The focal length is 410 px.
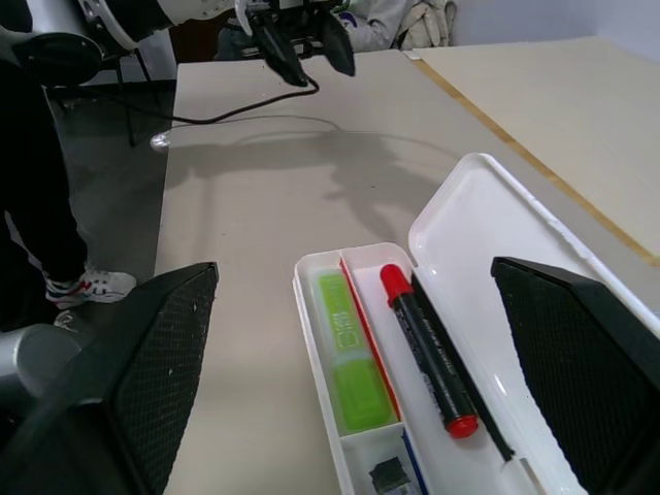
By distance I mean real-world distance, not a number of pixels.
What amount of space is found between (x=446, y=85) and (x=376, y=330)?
17.96 inches

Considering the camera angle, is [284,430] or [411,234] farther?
[411,234]

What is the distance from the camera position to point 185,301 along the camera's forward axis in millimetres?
79

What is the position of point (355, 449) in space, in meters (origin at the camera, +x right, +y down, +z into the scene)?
(0.017, 0.111, 0.222)

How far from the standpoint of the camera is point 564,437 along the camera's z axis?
0.237 ft

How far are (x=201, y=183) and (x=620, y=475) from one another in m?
0.40

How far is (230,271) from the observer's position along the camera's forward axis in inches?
12.65

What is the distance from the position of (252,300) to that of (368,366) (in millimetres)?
100

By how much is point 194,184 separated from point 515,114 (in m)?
0.41

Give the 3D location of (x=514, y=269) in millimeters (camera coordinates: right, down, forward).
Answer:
(44, 5, 93)

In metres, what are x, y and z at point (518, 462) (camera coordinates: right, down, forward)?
(0.102, 0.114, 0.212)

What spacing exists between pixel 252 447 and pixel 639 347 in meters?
0.21

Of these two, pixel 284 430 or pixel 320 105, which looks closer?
pixel 284 430

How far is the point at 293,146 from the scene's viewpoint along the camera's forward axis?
45.8cm

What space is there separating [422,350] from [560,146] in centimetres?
34.8

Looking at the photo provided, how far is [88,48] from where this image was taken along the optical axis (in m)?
0.33

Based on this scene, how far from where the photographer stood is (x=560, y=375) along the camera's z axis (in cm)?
7.4

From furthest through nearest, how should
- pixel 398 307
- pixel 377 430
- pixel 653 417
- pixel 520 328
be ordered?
pixel 398 307 → pixel 377 430 → pixel 520 328 → pixel 653 417

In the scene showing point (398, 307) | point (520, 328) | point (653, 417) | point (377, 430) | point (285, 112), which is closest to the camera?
point (653, 417)

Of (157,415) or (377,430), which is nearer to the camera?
(157,415)

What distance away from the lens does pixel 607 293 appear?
0.07m

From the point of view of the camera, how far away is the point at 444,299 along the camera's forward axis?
274mm

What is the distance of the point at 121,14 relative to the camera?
32.9 cm
